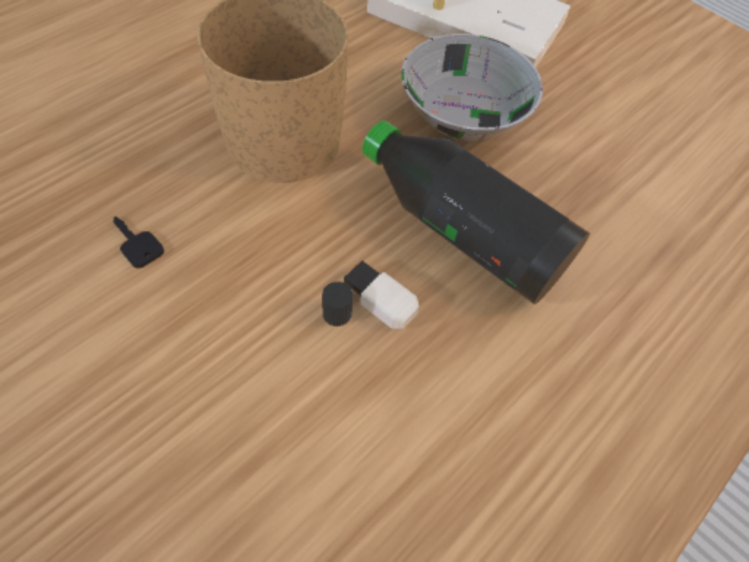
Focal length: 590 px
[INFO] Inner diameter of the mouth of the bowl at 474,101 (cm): 11.0
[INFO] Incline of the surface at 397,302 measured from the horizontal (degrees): 1
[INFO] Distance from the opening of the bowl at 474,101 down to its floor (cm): 2.8
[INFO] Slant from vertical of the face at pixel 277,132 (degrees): 2
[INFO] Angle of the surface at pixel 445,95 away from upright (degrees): 90
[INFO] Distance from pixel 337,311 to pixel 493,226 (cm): 11.4
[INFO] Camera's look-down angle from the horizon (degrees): 58
